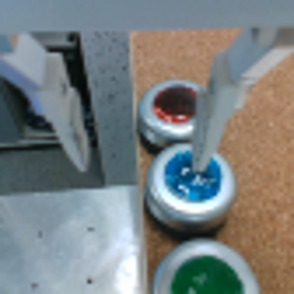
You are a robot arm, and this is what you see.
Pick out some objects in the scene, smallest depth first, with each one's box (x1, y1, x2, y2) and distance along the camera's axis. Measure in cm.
- green and silver jar: [150, 238, 259, 294], 23.1 cm
- blue and silver jar: [144, 144, 238, 234], 25.7 cm
- perforated metal plate: [0, 186, 144, 294], 72.6 cm
- perforated metal plate: [80, 32, 136, 186], 109.9 cm

